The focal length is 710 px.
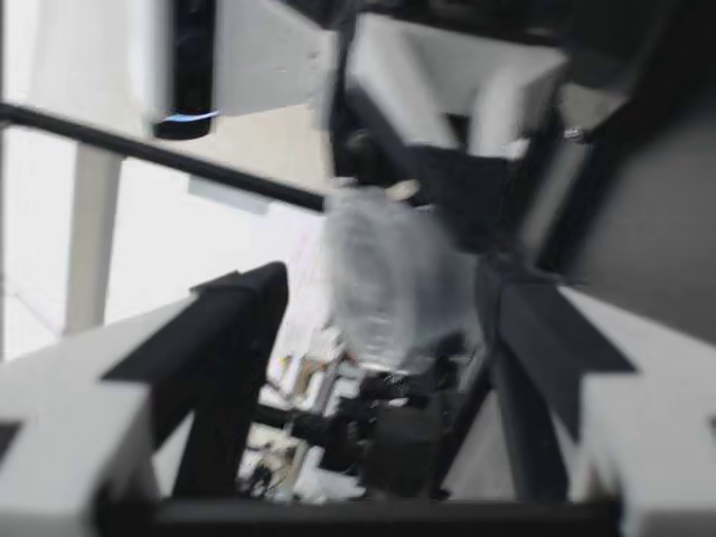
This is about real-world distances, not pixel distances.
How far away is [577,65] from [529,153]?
0.837 ft

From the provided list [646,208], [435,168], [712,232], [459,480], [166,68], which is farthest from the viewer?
[459,480]

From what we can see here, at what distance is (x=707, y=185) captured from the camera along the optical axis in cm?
40.9

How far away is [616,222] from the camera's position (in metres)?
0.527

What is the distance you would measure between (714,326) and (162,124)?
282mm

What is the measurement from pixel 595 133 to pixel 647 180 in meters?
0.086

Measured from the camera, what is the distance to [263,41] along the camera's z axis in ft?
0.872

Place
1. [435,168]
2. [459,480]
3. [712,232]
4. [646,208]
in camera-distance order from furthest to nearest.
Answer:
[459,480]
[646,208]
[712,232]
[435,168]

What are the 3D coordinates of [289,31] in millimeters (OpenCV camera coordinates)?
(-24, -92, 264)

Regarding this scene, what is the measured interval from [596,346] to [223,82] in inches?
8.97

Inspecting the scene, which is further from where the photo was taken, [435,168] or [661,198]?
[661,198]

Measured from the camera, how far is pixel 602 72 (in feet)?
1.748

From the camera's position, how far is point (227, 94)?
0.911 ft

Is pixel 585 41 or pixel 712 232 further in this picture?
pixel 585 41

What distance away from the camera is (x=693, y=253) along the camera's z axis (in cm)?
40.2

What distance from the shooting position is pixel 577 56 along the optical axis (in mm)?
526

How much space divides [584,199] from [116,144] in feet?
1.761

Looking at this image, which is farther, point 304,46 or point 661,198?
point 661,198

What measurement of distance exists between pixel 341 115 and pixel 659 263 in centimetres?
26.8

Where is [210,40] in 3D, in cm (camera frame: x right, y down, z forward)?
(-5.3, -8.8, 26.4)

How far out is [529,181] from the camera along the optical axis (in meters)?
0.805

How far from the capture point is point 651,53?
1.603ft

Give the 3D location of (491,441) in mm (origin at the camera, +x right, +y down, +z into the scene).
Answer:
(130, 154, 675)
